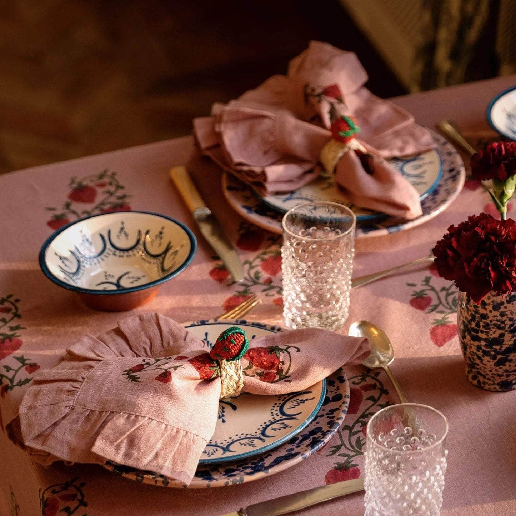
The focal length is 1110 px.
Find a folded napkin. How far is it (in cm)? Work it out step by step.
Position in the image: (161, 391)
Edges: (9, 430), (365, 342)
Span in pixels = √((365 - 9)² + (430 - 342)²) = 367 px
Physical span ≈ 33.3 cm
Distance from the camera = focal length · physical span / span in pixels = 1110 · 33.3 / 367 = 100.7 cm
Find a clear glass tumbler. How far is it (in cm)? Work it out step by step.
Position in the image: (317, 264)
Edges: (313, 326), (321, 202)
Span in pixels = √((321 - 313)² + (326 - 202)²) = 124 px
Physical span ≈ 13.1 cm
Distance from the camera = focal length · physical span / span in pixels = 1110 · 13.1 / 124 = 117.3 cm
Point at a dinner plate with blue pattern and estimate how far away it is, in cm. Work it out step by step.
Position in the image: (263, 431)
Edges: (137, 480), (344, 375)
Span in pixels = √((344 - 137)² + (480 - 375)²) = 232 px
Physical span ≈ 21.1 cm
Distance from the camera = focal length · physical span / span in pixels = 1110 · 21.1 / 232 = 101.0 cm
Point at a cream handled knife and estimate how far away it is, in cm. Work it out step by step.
Position in the image: (207, 222)
Edges: (174, 166), (241, 280)
Span in pixels = √((241 - 174)² + (280 - 166)²) = 132 px
Physical span ≈ 16.2 cm
Distance from the camera = focal length · physical span / span in pixels = 1110 · 16.2 / 132 = 136.2 cm
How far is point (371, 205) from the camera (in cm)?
131.0
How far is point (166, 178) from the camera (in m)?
1.501
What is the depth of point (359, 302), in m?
1.221
